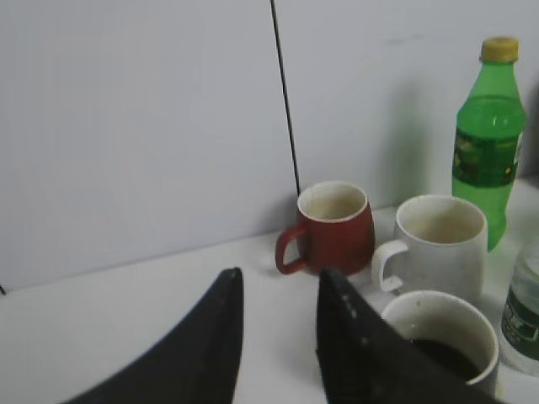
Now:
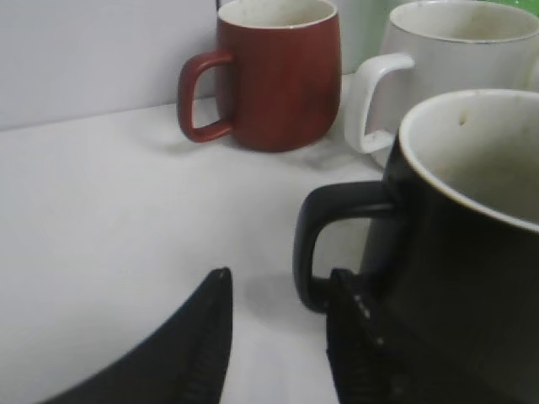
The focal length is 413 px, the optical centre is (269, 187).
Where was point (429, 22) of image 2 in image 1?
[426, 206]
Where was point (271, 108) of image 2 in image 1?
[329, 258]
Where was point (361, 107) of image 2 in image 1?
[378, 271]
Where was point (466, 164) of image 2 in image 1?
[425, 322]
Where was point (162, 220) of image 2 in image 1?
[268, 327]
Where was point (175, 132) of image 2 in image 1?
[271, 260]
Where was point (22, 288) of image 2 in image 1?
hidden
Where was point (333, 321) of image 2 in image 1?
on the gripper
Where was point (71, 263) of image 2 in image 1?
hidden
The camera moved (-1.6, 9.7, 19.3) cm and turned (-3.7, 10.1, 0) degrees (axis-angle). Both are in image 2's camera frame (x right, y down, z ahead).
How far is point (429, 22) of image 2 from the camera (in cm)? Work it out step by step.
Match in image 1: (426, 206)
Lens distortion: small
Without the rotation = (426, 206) rotated by (3.7, -10.1, 0) degrees = (347, 179)
Disparity in y = 179 - 22 = 157 px
Pixels from centre = 179 - 187 = -8 px
Depth = (focal length * move down - pixels from centre * move ahead) / disparity = (413 * 9.7 - (-8) * 19.3) / 157 = (4006.1 - (-154.4)) / 157 = 4160.5 / 157 = 26.5 cm
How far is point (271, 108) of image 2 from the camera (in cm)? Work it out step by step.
Match in image 1: (329, 258)
Lens distortion: small
Without the rotation = (329, 258) rotated by (3.7, -10.1, 0) degrees = (256, 230)
Disparity in y = 230 - 108 = 122 px
Pixels from centre = 230 - 187 = 43 px
Depth = (focal length * move down - pixels from centre * move ahead) / disparity = (413 * 9.7 - 43 * 19.3) / 122 = (4006.1 - 829.9) / 122 = 3176.2 / 122 = 26.0 cm
